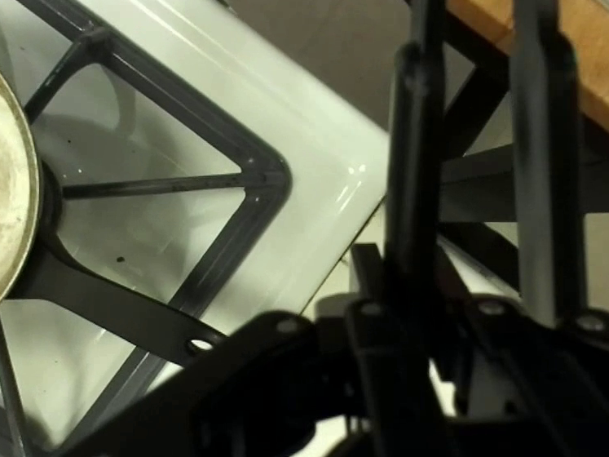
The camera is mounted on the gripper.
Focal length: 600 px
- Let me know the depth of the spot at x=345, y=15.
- 1.318 meters
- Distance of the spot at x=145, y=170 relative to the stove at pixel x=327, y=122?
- 0.114 meters
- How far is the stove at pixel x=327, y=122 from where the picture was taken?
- 0.345 meters
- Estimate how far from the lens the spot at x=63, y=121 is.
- 0.353 meters
